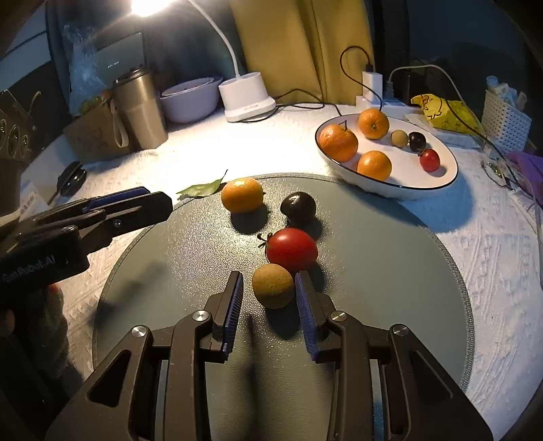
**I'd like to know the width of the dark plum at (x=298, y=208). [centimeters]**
To grasp the dark plum at (x=298, y=208), the gripper must open about 2.5 centimeters.

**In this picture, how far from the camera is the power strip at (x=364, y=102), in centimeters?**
Measured from the camera, the power strip at (x=364, y=102) is 31.6 centimeters away.

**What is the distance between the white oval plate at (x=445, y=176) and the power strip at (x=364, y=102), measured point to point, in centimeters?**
Going straight from the white oval plate at (x=445, y=176) to the power strip at (x=364, y=102) covers 22.9 centimeters.

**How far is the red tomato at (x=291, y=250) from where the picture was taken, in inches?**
The red tomato at (x=291, y=250) lies at roughly 5.0 inches from the camera.

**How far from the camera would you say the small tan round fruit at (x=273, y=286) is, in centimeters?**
The small tan round fruit at (x=273, y=286) is at a depth of 11.3 centimeters.

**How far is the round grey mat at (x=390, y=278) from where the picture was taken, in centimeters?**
The camera is separated from the round grey mat at (x=390, y=278) by 12.6 centimeters.

